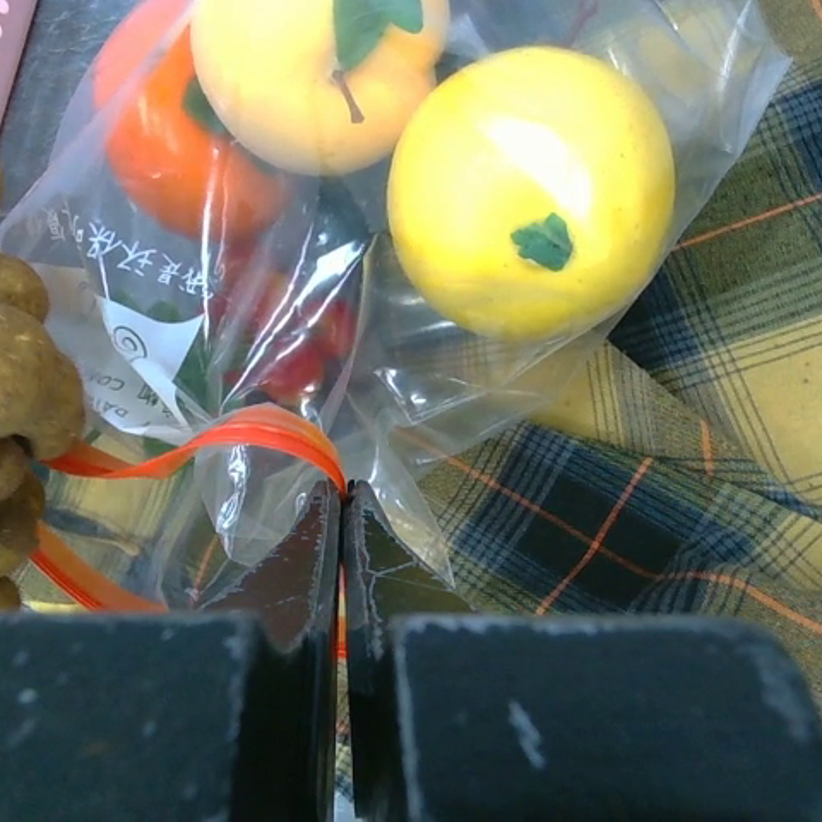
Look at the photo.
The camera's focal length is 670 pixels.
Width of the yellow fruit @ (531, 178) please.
6.8 centimetres
